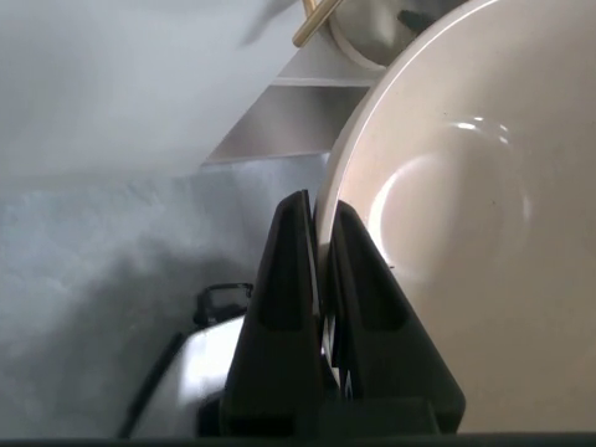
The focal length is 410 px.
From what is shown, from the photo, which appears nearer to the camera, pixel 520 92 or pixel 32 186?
pixel 520 92

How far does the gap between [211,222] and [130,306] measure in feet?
0.762

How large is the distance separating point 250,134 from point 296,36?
470mm

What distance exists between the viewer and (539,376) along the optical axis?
0.152 meters

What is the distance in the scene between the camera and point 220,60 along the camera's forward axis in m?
0.382

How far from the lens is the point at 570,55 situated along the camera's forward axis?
14.1 cm

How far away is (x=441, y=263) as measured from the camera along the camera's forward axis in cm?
17.0

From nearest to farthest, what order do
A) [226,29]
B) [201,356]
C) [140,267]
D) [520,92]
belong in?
[520,92] → [226,29] → [201,356] → [140,267]

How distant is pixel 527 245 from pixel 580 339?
0.041m

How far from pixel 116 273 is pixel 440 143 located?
28.53 inches

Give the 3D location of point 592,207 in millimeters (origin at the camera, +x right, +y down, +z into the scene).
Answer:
(117, -6, 164)

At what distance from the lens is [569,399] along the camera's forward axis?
146mm

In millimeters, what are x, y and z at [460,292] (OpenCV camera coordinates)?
(66, 29, 169)

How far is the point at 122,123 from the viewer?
45.9 cm

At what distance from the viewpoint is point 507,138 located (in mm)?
167

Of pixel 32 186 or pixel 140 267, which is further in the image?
pixel 140 267

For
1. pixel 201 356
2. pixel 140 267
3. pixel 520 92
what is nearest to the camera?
pixel 520 92

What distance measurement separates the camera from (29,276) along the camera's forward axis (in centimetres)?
67.9

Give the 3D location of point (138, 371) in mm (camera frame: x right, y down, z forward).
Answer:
(-302, 280, 748)

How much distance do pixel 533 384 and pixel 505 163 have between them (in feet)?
0.284

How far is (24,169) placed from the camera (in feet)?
1.691

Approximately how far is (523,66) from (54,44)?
30.8 cm

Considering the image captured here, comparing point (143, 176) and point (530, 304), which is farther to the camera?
point (143, 176)
